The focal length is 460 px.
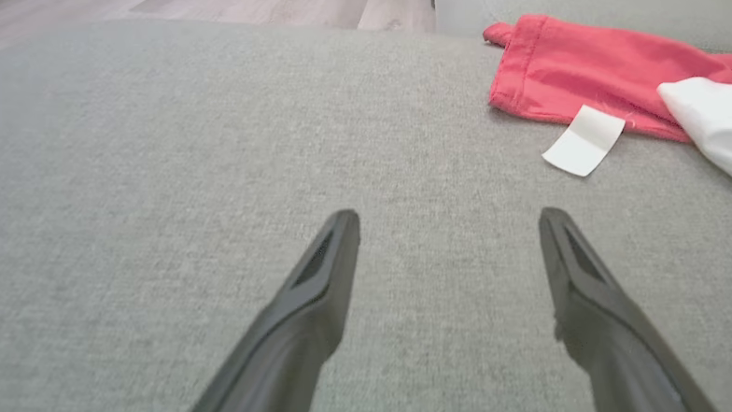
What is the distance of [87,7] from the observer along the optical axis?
1545mm

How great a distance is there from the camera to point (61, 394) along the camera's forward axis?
15.3 centimetres

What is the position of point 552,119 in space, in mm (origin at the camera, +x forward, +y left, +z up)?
(250, -108, 50)

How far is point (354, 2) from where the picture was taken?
1.70 metres

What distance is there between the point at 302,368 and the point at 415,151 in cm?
17.0

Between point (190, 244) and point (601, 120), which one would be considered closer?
point (190, 244)

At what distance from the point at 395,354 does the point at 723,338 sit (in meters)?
0.12

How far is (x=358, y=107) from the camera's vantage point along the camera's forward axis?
0.891 feet

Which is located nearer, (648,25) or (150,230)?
(150,230)

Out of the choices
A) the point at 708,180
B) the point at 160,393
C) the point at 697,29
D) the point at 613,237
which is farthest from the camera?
the point at 697,29

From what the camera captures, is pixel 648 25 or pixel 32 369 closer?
pixel 32 369

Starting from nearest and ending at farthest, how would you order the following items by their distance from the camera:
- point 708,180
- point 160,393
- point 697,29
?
point 160,393 → point 708,180 → point 697,29

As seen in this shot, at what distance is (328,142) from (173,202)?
77 mm

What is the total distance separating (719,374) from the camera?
0.14 meters

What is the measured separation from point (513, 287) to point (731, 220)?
11.8cm

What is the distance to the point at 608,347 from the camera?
0.07 meters

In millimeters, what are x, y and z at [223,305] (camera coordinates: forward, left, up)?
(172, 49, -35)

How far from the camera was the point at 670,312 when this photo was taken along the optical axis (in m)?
0.16

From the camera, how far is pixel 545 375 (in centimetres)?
14.6

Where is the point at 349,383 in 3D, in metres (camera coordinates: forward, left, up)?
(0.149, 0.005, -0.056)

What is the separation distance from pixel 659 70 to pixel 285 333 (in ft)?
1.03

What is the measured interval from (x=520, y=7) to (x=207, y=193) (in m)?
0.53

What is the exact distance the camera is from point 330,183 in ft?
0.71
